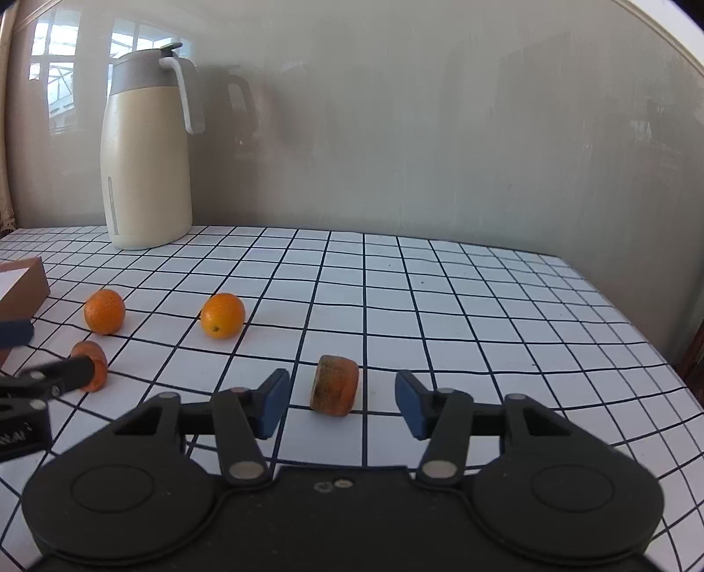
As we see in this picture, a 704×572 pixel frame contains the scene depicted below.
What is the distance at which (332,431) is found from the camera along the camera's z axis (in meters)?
0.176

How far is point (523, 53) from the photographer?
0.341 meters

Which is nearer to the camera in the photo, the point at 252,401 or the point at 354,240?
the point at 252,401

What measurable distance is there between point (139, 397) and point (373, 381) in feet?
0.517

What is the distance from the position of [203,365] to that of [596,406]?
0.297 meters

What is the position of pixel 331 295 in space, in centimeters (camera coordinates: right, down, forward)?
(-1.3, -0.4, 31.0)

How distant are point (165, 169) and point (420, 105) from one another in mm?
359

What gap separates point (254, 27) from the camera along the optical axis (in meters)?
0.349

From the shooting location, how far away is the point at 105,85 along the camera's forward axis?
1.233 feet

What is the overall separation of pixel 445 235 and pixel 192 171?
0.418 m

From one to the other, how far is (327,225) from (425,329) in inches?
11.15

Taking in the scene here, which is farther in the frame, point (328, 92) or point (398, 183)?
point (398, 183)

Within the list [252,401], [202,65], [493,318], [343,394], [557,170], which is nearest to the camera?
[252,401]

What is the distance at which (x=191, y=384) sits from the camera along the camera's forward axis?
196mm

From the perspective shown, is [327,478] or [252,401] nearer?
[327,478]

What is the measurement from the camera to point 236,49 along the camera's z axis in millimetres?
366

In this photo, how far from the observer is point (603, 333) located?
27.7cm

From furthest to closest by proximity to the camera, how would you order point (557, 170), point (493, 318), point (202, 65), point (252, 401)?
point (557, 170)
point (202, 65)
point (493, 318)
point (252, 401)

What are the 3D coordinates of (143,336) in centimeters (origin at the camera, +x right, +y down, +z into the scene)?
(-16.4, 3.0, 23.1)

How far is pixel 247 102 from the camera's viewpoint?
0.409 meters

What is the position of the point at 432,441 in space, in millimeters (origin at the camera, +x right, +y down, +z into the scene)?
(20, 32, 68)

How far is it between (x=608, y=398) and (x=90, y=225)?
0.826 meters

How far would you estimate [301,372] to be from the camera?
0.217 metres
